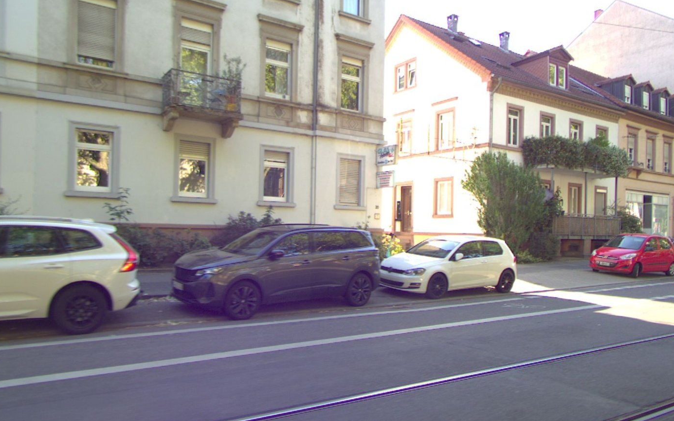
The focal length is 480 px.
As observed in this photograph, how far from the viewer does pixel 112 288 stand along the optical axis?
23.7 feet

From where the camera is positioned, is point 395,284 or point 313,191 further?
point 313,191

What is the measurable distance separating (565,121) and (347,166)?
1495 cm

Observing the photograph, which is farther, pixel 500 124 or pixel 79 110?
pixel 500 124

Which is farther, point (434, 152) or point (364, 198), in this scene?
point (434, 152)

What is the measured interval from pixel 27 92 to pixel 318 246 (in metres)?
8.69

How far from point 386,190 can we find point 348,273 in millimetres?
18353

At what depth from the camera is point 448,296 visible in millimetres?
11901

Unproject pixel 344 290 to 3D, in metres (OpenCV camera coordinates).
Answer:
(0.16, 1.63, 10.15)

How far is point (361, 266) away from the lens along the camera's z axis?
10667 mm

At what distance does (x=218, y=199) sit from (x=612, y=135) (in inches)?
988

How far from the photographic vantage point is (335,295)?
1087 cm

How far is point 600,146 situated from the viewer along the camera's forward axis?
2571 cm

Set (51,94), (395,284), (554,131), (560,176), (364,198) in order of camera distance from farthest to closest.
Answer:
(560,176) > (554,131) > (364,198) > (51,94) > (395,284)

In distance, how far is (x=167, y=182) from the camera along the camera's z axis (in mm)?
14351

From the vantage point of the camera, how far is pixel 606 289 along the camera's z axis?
13.1 metres

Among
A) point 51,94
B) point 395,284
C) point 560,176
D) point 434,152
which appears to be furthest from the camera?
point 560,176

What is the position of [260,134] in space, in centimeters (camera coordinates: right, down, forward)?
(-262, -247, 1620)

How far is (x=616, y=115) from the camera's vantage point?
30.0m

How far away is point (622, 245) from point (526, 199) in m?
4.16

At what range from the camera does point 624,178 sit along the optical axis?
30401mm

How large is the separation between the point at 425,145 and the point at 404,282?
431 inches

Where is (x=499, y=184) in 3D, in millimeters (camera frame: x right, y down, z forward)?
(7484, -1130, 22704)
